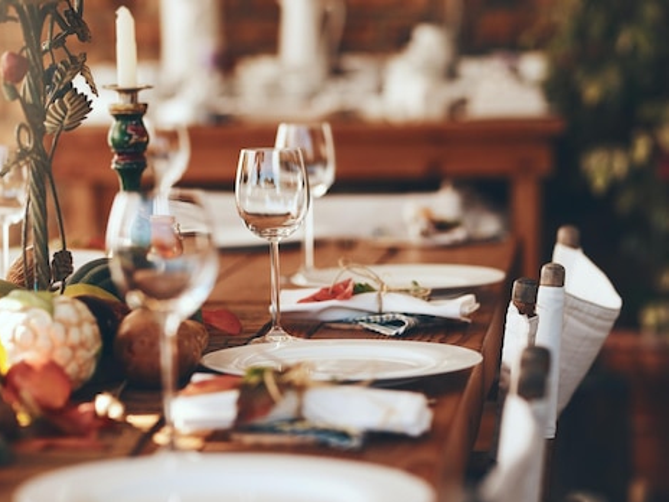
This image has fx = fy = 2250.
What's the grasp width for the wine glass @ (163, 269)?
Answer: 0.07 metres
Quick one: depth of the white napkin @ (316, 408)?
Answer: 1.69 metres
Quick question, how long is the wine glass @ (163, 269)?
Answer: 0.18 metres
